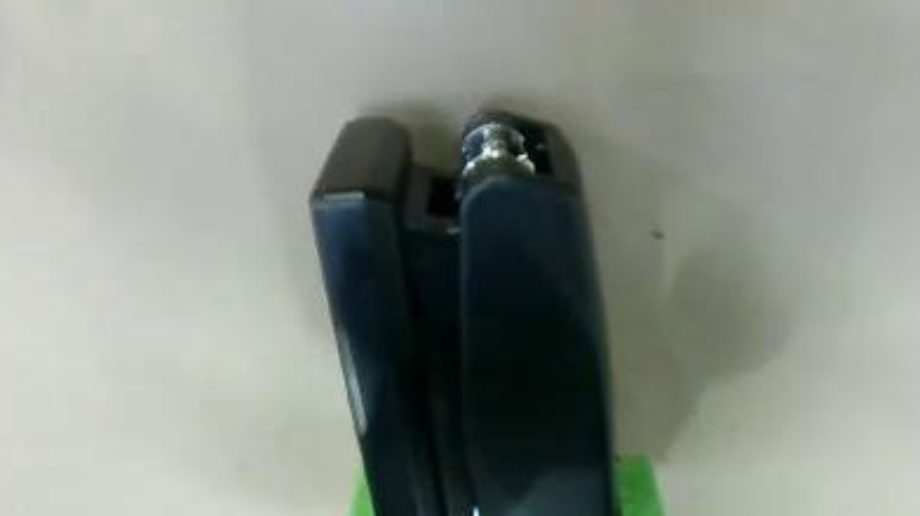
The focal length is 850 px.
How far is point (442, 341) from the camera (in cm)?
10.8
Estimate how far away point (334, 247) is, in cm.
9.9
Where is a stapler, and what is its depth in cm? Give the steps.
Pixel: (475, 376)
Edges: (361, 445), (609, 396)
Size in the image = sqrt((609 - 361)^2 + (445 - 396)^2) = 253 px
Physical size ≈ 3.4 cm
Depth = focal length * physical size / size in the image = 850 * 3.4 / 253 = 11.4 cm
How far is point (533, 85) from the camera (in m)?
0.127
